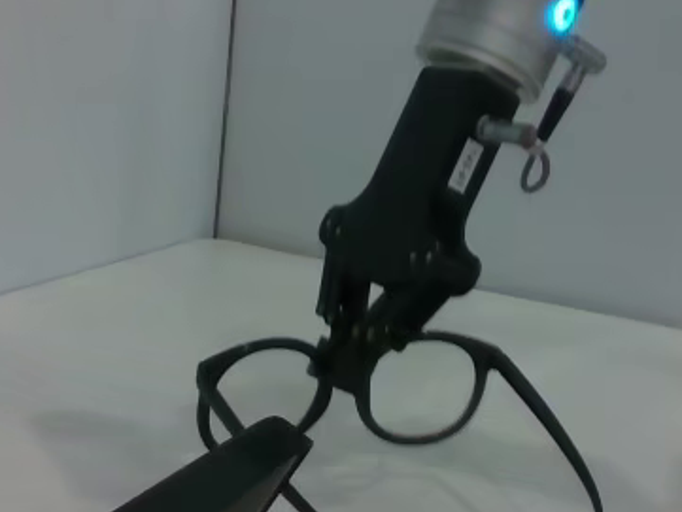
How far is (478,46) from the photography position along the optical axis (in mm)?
436

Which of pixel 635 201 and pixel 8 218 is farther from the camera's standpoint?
pixel 635 201

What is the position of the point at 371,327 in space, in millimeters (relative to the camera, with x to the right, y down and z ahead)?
(12, 29, 459)

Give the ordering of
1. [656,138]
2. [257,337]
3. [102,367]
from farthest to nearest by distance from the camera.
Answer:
[656,138] > [257,337] > [102,367]

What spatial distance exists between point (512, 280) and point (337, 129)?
0.610 ft

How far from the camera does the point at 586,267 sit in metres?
0.889

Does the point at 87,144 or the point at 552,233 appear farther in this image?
the point at 552,233

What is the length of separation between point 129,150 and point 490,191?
0.279 m

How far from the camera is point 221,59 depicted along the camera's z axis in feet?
3.109

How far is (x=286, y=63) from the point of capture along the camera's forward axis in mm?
943

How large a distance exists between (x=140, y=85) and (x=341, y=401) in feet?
1.096

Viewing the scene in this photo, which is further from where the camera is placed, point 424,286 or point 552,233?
point 552,233

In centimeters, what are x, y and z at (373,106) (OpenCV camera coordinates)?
(2.5, -11.8, 92.4)

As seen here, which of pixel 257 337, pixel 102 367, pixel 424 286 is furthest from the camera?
pixel 257 337

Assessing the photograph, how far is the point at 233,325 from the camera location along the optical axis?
73.1cm

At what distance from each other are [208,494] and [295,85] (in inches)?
26.73

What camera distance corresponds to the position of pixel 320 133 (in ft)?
3.094

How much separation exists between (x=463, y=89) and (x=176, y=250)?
1.678 ft

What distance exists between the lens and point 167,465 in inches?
19.92

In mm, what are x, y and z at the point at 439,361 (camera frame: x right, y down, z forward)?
(61, 65, 710)

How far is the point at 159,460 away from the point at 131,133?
1.237 feet

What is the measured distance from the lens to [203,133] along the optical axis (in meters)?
0.939

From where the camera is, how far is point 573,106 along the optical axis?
0.871 metres
